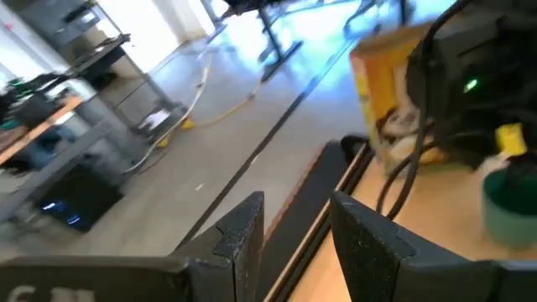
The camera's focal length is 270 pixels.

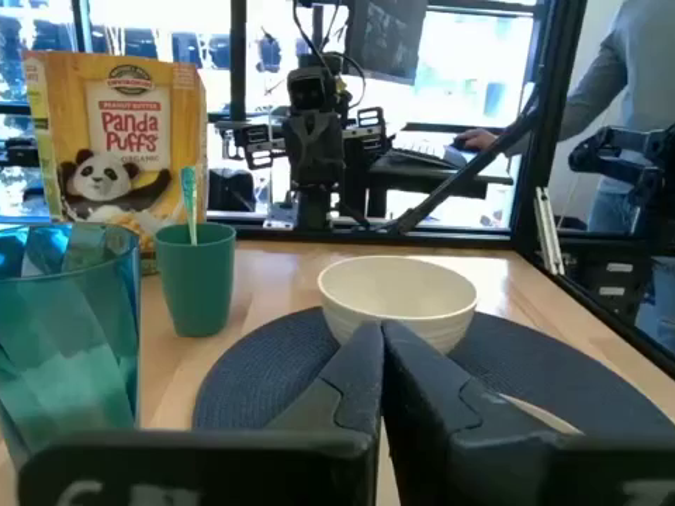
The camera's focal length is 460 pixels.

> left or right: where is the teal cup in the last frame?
left
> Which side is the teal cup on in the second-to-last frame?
right
